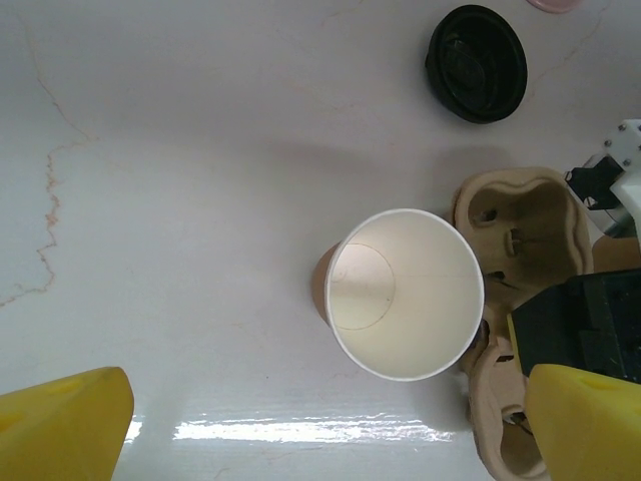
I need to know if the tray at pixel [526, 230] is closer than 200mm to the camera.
no
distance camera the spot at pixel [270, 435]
approx. 266mm
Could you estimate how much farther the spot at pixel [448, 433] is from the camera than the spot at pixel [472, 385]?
approx. 41mm
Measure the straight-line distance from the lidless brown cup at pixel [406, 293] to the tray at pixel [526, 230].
approx. 114mm
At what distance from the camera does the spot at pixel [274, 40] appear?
approx. 284mm
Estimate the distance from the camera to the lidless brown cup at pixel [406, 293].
approx. 275mm
